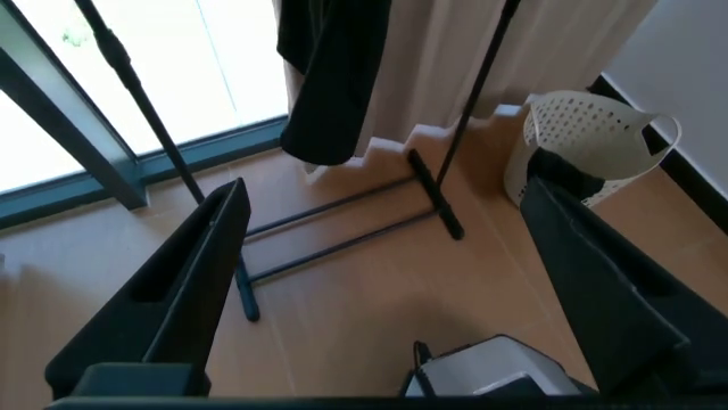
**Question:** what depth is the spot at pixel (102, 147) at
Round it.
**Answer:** 106cm.

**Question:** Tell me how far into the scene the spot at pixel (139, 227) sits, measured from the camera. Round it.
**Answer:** 126cm.

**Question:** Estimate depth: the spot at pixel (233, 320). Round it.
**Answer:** 114cm.

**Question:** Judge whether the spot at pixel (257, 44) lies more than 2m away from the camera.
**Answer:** Nope.

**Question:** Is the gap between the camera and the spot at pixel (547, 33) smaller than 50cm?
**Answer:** Nope.

